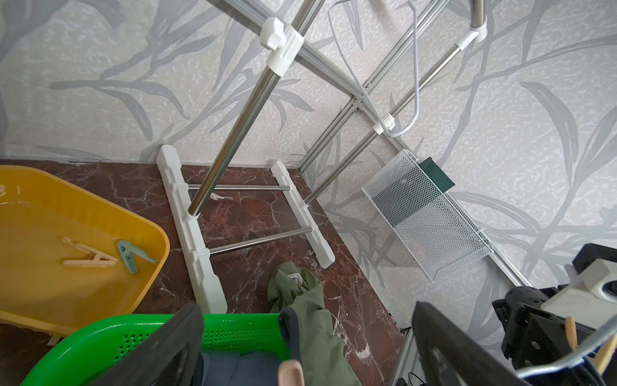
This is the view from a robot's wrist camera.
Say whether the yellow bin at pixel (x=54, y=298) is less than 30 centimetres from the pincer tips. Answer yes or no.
no
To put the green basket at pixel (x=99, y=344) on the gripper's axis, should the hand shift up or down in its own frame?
down
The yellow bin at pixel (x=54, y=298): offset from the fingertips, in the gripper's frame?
33.8 centimetres left / 16.1 centimetres down / 13.6 centimetres forward
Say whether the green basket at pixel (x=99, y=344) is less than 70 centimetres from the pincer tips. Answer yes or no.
yes
